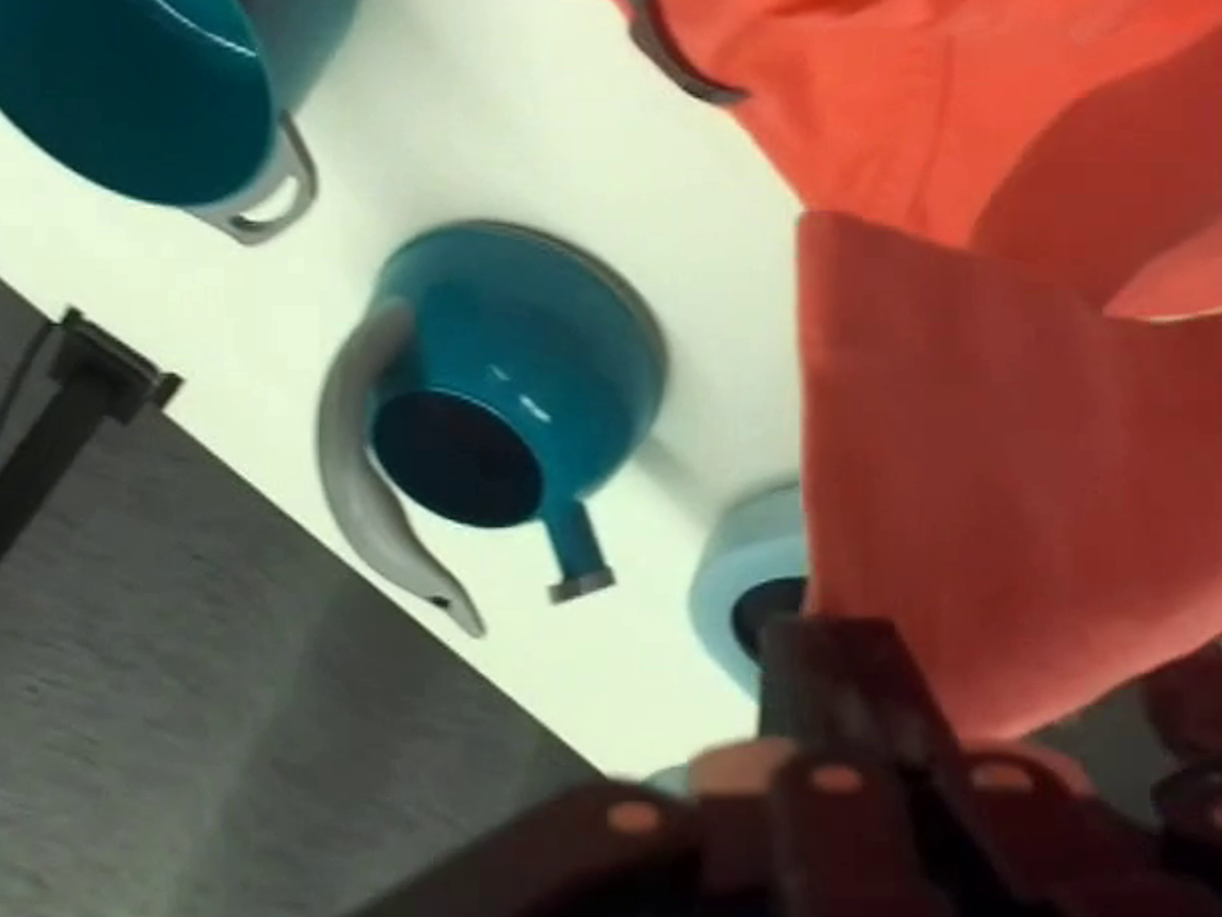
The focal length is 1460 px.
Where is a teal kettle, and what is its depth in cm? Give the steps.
Pixel: (494, 382)
Opposite edges: (435, 603), (534, 233)
Span in pixels = √((534 − 435)² + (603 − 233)²) = 383 px
Real span ≈ 14.5 cm
Depth = focal length × real span / span in pixels = 1460 × 14.5 / 383 = 55.3 cm
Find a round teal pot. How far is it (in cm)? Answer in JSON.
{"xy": [130, 92], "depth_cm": 49.6}
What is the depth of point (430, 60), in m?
0.511
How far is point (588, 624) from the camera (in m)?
0.757
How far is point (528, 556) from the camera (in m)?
0.724
